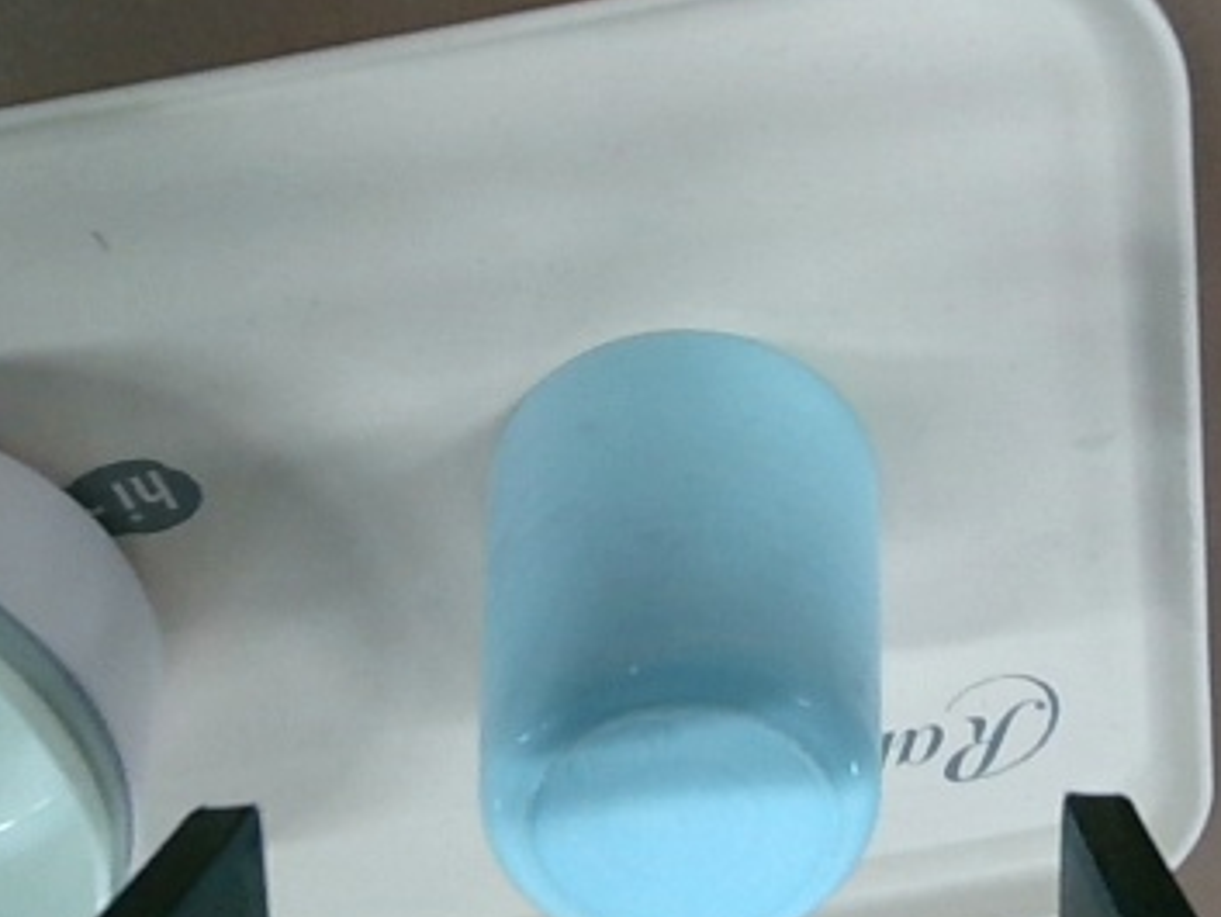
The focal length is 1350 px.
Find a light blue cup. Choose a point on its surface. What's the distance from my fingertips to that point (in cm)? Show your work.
Where the fingertips would meet: pixel (670, 823), depth ~ 16.4 cm
Light blue cup: pixel (686, 541), depth ~ 19.7 cm
Forward = object depth - fingertip depth = 19.7 - 16.4 = 3.3 cm
Right of the fingertips ~ 0.0 cm
Down from the fingertips ~ -2.9 cm
Distance = sqrt(forward**2 + right**2 + down**2) = sqrt(3.3**2 + 0.0**2 + (-2.9)**2) = 4.4 cm
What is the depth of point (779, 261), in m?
0.241
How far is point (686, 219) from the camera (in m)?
0.237
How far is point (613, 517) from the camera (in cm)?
20.4
